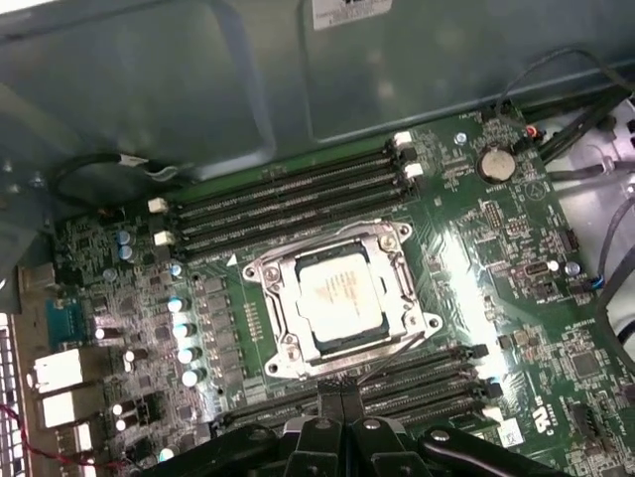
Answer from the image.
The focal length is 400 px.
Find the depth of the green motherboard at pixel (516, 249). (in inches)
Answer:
9.1 inches.
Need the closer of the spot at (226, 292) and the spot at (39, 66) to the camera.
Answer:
The spot at (39, 66).
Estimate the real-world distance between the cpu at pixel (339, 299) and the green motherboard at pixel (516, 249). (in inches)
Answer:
4.3 inches.
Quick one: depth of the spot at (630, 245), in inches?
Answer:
9.5 inches.
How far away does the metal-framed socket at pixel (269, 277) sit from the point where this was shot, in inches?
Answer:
8.9 inches.
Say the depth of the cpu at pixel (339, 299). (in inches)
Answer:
8.6 inches.
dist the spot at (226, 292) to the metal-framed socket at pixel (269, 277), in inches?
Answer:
1.1 inches.
